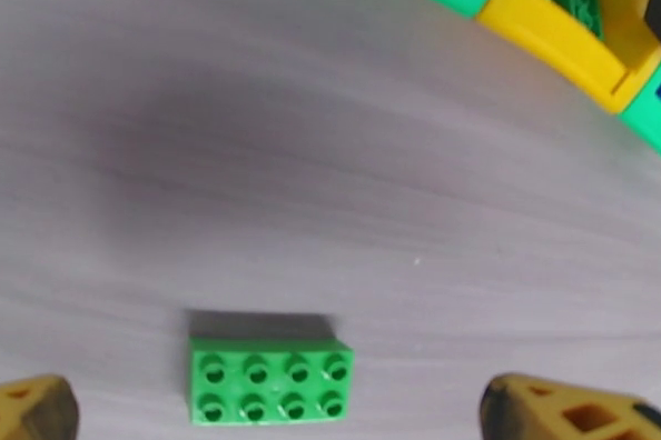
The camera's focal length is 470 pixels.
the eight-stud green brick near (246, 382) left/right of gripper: left
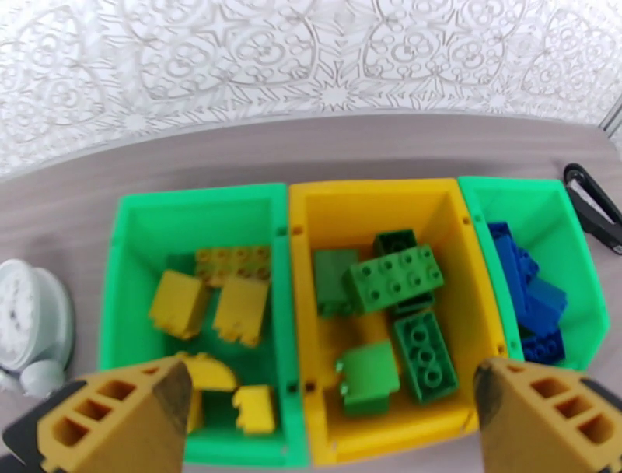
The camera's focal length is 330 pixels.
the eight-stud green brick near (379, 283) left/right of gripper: right
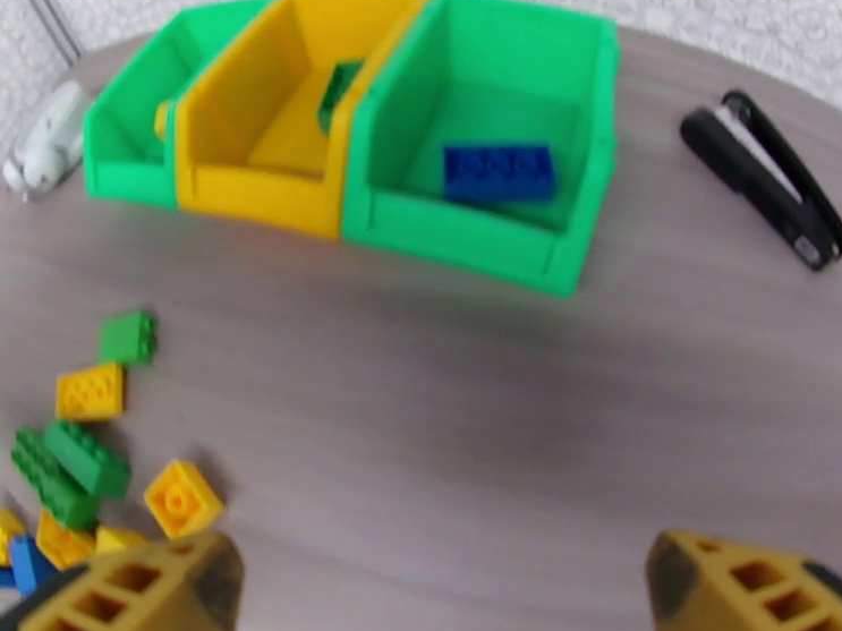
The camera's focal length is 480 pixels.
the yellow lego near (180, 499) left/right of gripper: left
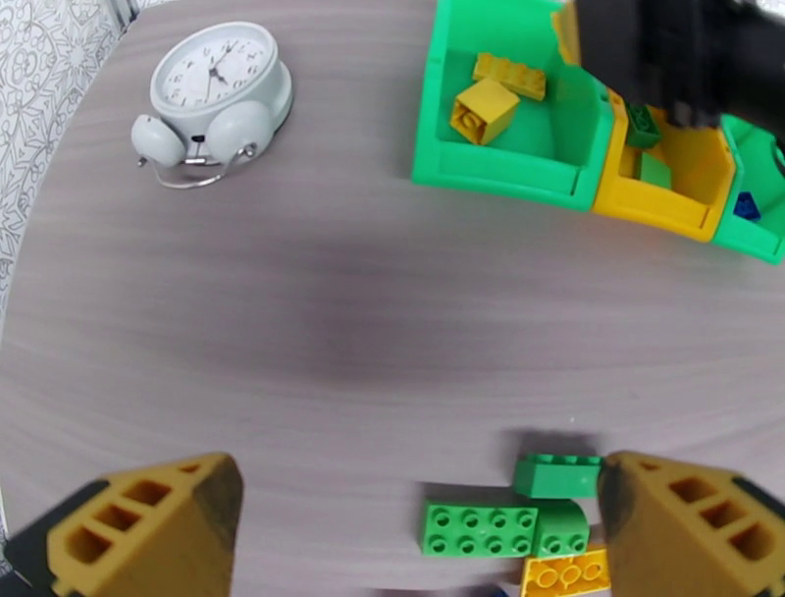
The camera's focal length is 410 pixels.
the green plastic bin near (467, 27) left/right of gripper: right
